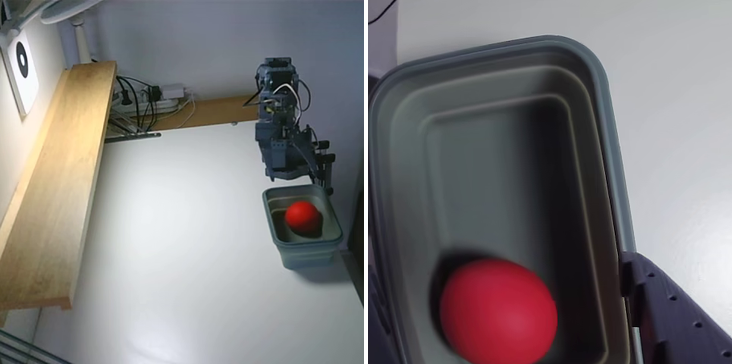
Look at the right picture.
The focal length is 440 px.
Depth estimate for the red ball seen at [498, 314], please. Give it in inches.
roughly 7.4 in
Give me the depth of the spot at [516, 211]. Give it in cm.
roughly 24.9 cm
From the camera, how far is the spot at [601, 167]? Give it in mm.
roughly 194 mm
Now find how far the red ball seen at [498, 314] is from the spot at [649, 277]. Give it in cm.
roughly 9.3 cm
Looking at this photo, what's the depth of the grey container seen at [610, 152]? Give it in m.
roughly 0.190 m
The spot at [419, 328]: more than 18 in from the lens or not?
nope
